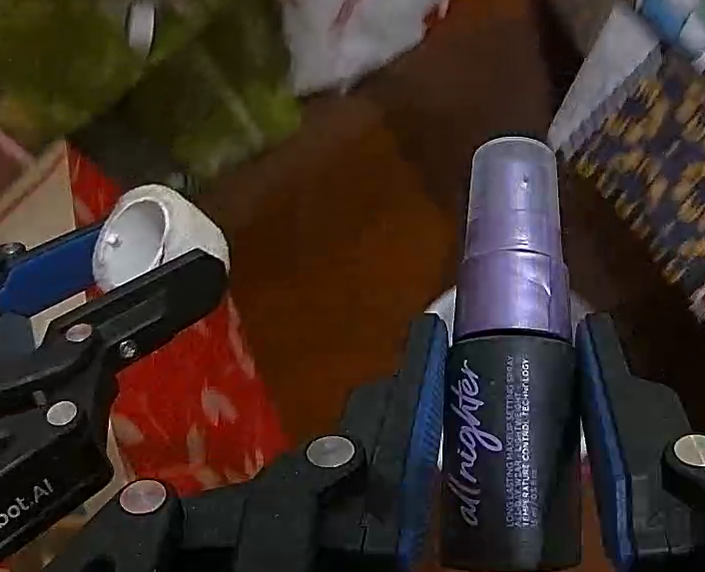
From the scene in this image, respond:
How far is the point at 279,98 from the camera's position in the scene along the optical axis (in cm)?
89.8

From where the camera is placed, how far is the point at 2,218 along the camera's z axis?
66.6 cm

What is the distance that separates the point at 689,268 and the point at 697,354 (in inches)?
13.08

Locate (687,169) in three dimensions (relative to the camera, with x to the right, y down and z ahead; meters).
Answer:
(0.199, -0.067, 0.324)

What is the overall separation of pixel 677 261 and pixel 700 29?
148mm

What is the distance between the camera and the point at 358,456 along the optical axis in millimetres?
82

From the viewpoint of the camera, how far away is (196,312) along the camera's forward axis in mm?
165

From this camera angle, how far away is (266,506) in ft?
0.247

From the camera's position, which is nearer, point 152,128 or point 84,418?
point 84,418

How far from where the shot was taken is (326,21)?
85.8 cm

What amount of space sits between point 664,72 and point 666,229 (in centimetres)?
10.1

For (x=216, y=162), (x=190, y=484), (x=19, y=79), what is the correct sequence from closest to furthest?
1. (x=190, y=484)
2. (x=19, y=79)
3. (x=216, y=162)

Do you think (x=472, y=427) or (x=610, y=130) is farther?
(x=610, y=130)

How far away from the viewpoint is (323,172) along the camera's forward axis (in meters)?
0.909

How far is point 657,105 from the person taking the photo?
317 millimetres

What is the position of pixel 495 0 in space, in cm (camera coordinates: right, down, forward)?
(21.8, -45.6, 89.0)

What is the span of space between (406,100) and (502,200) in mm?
814

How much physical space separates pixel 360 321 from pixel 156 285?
65.4cm

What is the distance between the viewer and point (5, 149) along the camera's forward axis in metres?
0.650

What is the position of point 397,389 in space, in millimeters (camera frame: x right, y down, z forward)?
(7, 17, 98)

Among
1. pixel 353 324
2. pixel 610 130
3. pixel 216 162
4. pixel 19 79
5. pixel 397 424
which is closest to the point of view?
pixel 397 424

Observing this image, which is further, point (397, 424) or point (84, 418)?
point (84, 418)

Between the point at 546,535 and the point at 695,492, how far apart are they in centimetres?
3.2
